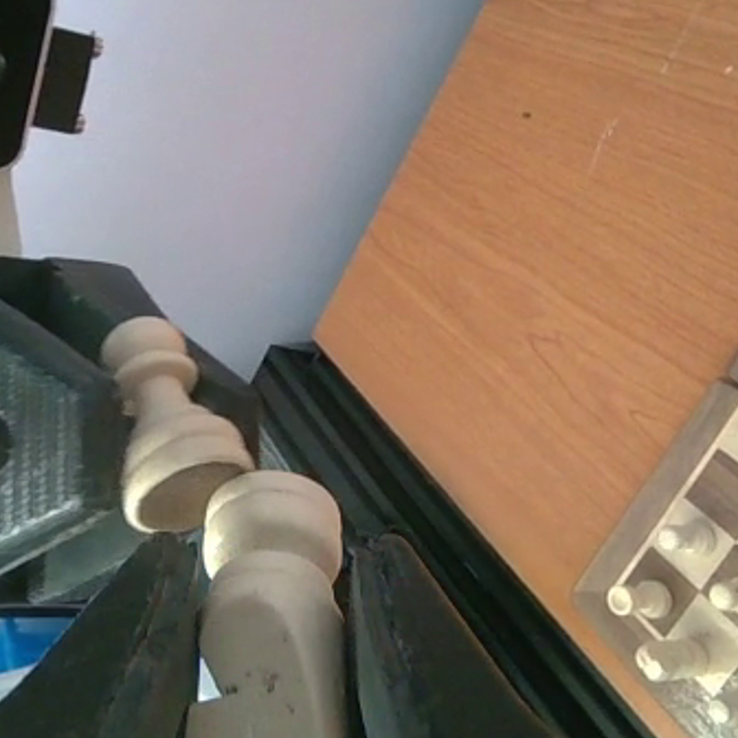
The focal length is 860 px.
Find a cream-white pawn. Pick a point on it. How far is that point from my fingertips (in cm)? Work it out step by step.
Where the fingertips would meet: at (282, 582), depth ~ 9.5 cm
Cream-white pawn: at (187, 453), depth ~ 9.9 cm
Ahead = object depth - fingertip depth = 9.9 - 9.5 = 0.4 cm
Right of the fingertips ~ -1.1 cm
Down from the fingertips ~ -1.4 cm
Total distance = sqrt(ahead**2 + right**2 + down**2) = sqrt(0.4**2 + (-1.1)**2 + (-1.4)**2) = 1.8 cm
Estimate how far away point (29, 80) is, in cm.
17.7
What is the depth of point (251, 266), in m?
0.73
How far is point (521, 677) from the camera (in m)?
0.49
